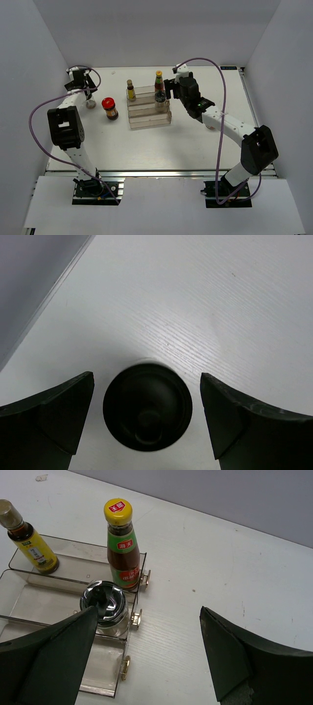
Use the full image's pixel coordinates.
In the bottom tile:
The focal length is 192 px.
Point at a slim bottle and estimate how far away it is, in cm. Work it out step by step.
Pixel: (29, 538)
Opposite edges: (16, 544), (34, 529)
Apparent span = sqrt((34 - 16)^2 + (544 - 529)^2) = 23 px
True span ≈ 3.7 cm
Depth = focal length * true span / apparent span = 192 * 3.7 / 23 = 30.9 cm
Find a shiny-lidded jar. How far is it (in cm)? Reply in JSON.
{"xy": [103, 609], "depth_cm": 25.2}
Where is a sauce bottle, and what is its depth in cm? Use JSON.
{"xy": [122, 548], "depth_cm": 26.3}
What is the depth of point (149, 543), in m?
0.435
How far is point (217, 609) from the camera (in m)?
0.390
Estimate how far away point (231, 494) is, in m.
0.423
